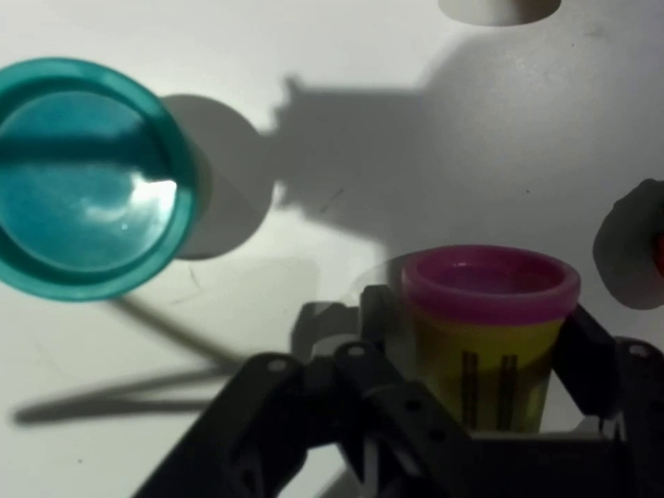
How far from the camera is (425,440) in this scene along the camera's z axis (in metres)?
0.085

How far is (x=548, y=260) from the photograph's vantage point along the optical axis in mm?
152

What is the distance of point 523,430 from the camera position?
0.460 ft

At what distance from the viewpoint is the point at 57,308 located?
6.81 inches

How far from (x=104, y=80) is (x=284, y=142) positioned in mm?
63

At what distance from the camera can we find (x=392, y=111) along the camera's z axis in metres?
0.167

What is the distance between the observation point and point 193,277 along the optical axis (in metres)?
0.173

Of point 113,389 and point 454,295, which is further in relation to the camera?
point 113,389

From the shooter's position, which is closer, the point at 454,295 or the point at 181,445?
the point at 181,445

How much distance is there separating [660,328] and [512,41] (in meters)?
0.119

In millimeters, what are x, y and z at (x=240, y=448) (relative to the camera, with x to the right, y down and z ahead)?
(-16, 36, 92)

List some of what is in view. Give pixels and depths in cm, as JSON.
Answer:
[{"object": "teal-lidded tub", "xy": [68, 180], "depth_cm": 11.9}, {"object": "pink-lidded tub", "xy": [489, 346], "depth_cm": 12.9}]

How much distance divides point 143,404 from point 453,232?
0.121 m

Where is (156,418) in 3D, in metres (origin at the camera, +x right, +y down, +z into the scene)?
(-0.060, 0.058, 0.180)

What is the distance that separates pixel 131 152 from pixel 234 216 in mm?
55

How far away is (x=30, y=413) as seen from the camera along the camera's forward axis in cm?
17.8

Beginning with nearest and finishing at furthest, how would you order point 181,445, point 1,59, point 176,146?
point 181,445 < point 176,146 < point 1,59

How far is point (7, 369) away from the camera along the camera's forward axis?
17.6 centimetres
